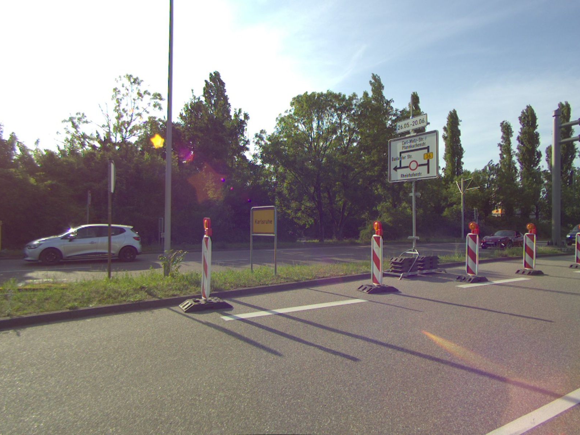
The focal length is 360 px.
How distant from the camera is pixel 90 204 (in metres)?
19.2

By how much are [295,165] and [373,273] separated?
843 inches

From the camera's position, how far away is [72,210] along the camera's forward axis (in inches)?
725

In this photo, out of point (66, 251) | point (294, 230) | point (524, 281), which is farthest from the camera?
point (294, 230)

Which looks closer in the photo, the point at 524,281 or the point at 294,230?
the point at 524,281

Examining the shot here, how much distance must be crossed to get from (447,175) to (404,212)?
39607mm

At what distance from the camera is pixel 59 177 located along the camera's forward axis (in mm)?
20382

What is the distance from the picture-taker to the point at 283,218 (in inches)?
1328

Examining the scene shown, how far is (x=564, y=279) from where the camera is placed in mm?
9431

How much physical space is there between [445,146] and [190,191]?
64.3 metres

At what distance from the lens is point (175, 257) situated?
7.93 metres

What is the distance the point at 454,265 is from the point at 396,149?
14.1ft

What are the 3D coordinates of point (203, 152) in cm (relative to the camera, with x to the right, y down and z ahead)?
(-743, -539, 3061)

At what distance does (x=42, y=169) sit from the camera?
21144mm

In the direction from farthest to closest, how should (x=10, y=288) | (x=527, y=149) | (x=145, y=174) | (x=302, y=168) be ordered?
(x=527, y=149) > (x=302, y=168) > (x=145, y=174) > (x=10, y=288)

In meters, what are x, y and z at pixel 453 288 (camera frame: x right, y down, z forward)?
(3.59, 1.50, 7.98)

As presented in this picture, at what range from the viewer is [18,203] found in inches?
655

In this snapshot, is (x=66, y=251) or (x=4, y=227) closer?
(x=66, y=251)

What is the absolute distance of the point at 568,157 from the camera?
74.9 metres

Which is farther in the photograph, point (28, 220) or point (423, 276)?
point (28, 220)

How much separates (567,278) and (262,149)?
25.6 metres

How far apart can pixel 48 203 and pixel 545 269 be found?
854 inches

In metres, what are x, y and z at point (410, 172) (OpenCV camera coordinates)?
(3.49, -1.27, 10.49)
